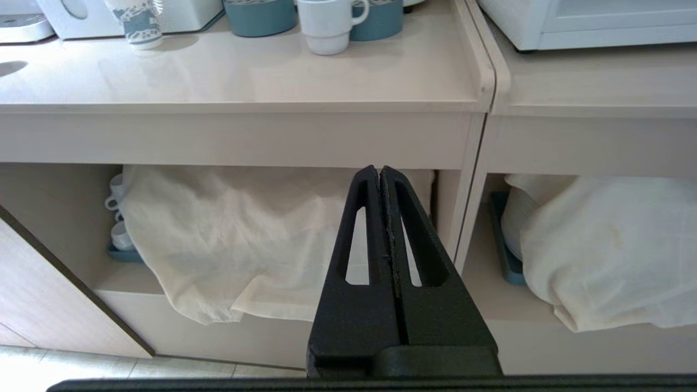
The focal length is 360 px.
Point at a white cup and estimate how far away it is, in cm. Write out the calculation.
Pixel: (122, 241)
Edge pixels: (115, 225), (126, 250)
Size in pixels = sqrt((126 - 115)^2 + (250 - 225)^2) = 27 px
Actual size: about 6.7 cm
Depth = focal length * actual size / size in pixels = 360 * 6.7 / 27 = 89.3 cm
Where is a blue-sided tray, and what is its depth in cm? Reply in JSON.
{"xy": [512, 264], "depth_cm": 77.5}
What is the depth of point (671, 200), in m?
0.580
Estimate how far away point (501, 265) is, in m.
0.805
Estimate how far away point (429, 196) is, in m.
0.730
